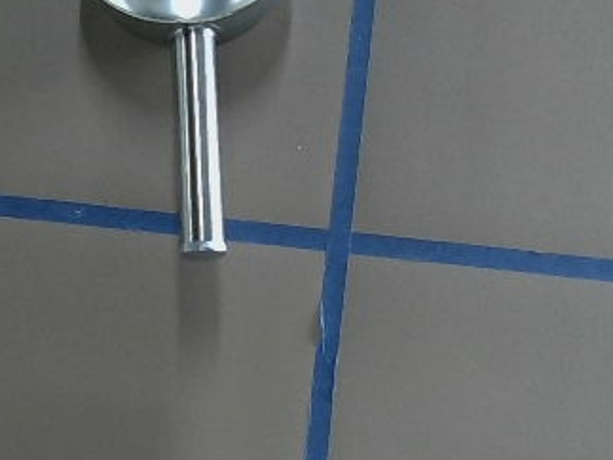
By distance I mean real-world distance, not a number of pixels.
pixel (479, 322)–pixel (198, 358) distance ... 126 mm.
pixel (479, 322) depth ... 397 mm.
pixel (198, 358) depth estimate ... 386 mm.
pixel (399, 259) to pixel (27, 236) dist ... 168 mm.
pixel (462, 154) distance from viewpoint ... 407 mm.
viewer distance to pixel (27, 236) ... 388 mm.
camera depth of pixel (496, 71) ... 413 mm.
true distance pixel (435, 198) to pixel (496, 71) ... 65 mm.
